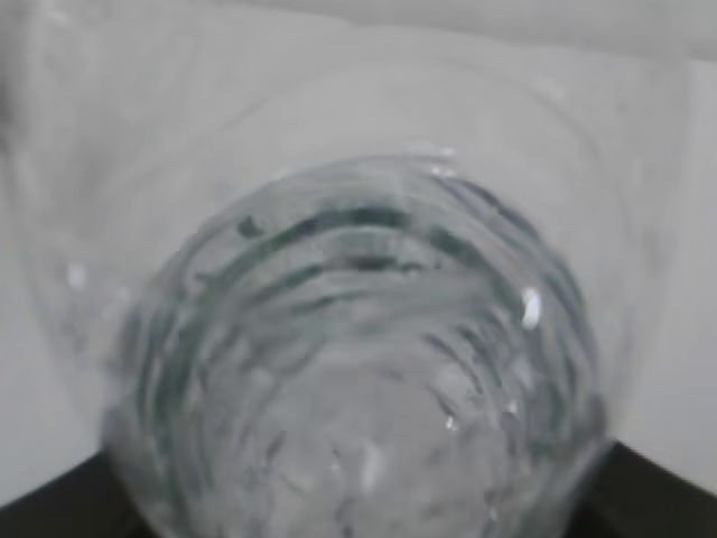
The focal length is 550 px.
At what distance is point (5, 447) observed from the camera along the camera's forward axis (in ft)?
0.673

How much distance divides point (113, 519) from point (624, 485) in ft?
0.199

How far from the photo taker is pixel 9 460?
0.202m

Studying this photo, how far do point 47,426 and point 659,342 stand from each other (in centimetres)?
24.2

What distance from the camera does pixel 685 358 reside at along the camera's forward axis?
0.717 feet

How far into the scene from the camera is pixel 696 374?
0.700ft

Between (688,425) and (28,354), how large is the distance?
26.0 cm

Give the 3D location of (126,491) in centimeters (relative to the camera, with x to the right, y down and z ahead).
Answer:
(-2.9, 3.0, 6.9)

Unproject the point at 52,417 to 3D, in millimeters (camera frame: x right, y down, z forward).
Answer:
(-119, 65, 213)

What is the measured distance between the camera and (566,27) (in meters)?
0.389

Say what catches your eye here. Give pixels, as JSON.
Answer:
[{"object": "ribbed Nongfu Spring water bottle", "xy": [359, 371]}]

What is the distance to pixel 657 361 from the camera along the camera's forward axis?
0.218m

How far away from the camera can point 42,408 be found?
0.216 metres

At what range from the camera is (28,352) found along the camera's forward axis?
0.233 meters

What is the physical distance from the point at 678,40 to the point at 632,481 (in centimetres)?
39.0
